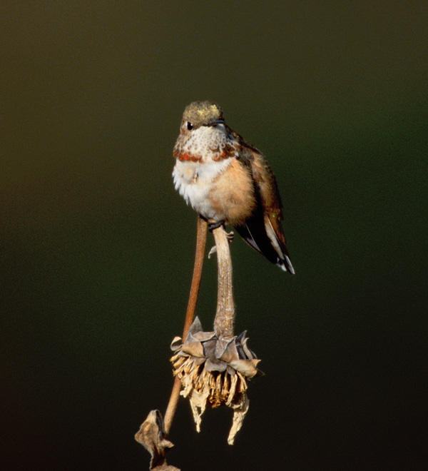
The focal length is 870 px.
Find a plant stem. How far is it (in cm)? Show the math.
Location: (189, 315)
Edges: (167, 433), (206, 221)
Size in the image = √((206 - 167)² + (433 - 221)²) = 216 px
Real size ≈ 7.1 cm
Distance from the camera = focal length · real size / size in the image = 870 · 7.1 / 216 = 28.6 cm
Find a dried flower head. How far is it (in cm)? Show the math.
Location: (215, 373)
Edges: (193, 322), (239, 429)
Size in the image = √((239 - 193)² + (429 - 322)²) = 116 px
Real size ≈ 4.0 cm
Distance from the camera = focal length · real size / size in the image = 870 · 4.0 / 116 = 30.0 cm
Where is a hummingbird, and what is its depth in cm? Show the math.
Location: (228, 180)
Edges: (184, 110), (291, 273)
Size in the image = √((291 - 184)² + (273 - 110)²) = 195 px
Real size ≈ 7.3 cm
Distance from the camera = focal length · real size / size in the image = 870 · 7.3 / 195 = 32.6 cm
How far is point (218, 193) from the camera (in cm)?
33.0
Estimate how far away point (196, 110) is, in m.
0.311
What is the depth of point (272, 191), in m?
0.344
